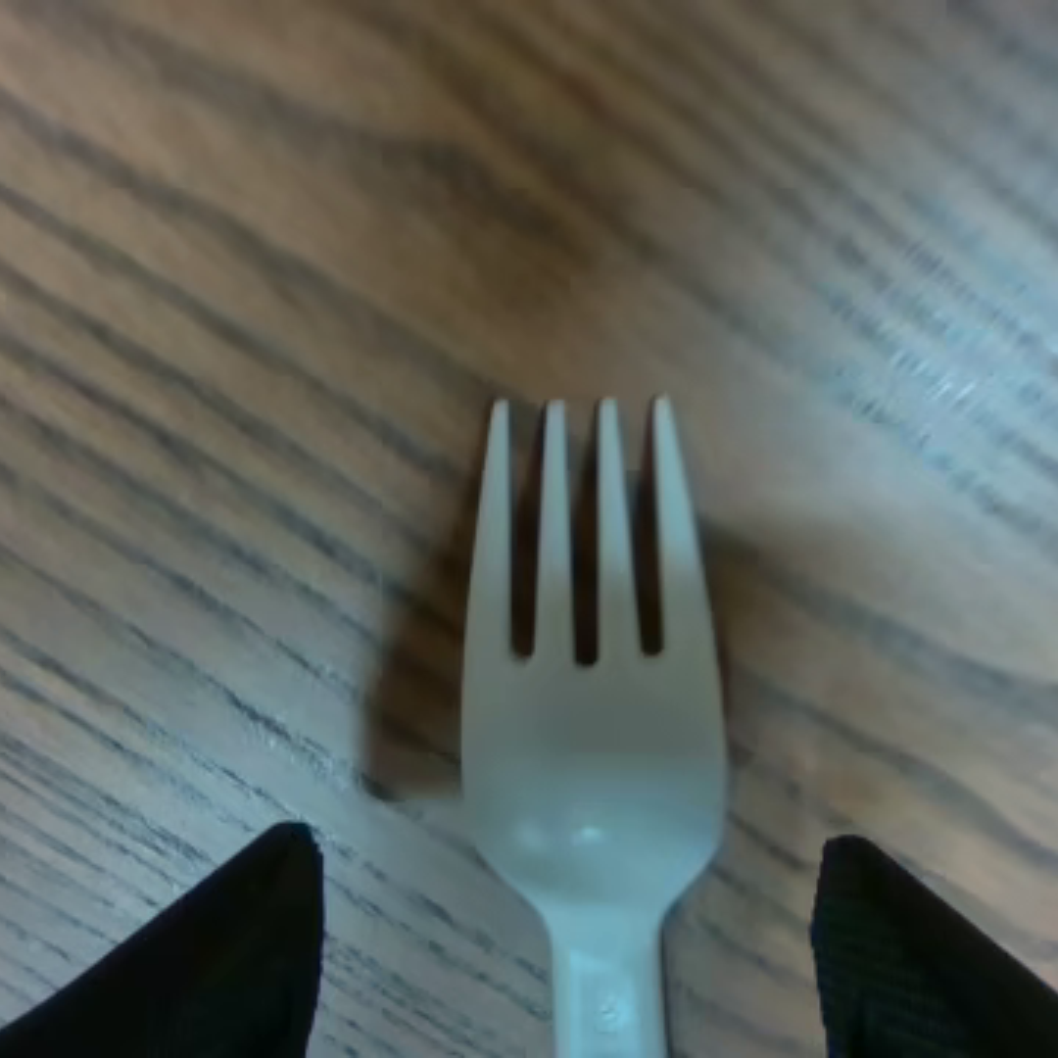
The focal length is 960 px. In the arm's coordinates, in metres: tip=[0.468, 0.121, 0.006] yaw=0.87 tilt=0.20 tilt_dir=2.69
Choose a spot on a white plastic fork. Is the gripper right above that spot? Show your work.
White plastic fork: pixel (592, 739)
Spot straight below the gripper: (567, 844)
Error right in the image: about 0.002 m
Error up in the image: about 0.011 m
Image right, in the arm's axes = (cos(yaw), sin(yaw)) = (cos(0.87), sin(0.87)) = (0.645, 0.764)
Image up, in the arm's axes = (-sin(yaw), cos(yaw)) = (-0.764, 0.645)
Move = error right * image right + error up * image up = 0.002 * (0.645, 0.764) + 0.011 * (-0.764, 0.645) = (-0.007, 0.009) m
Goal = tip + move = (0.468, 0.121) + (-0.007, 0.009) = (0.461, 0.130) m
Distance to move = sqrt((-0.007)^2 + 0.009^2) = 0.011 m
Lined up (within 0.02 m)? 0.011 < 0.02, so yes
